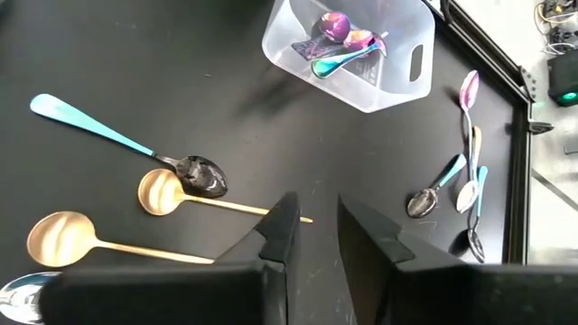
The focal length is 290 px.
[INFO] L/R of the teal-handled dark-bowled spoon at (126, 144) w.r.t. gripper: left
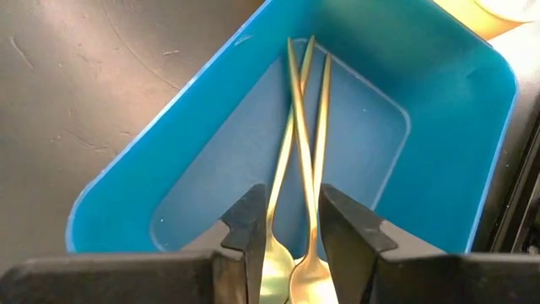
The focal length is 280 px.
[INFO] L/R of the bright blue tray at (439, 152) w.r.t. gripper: right
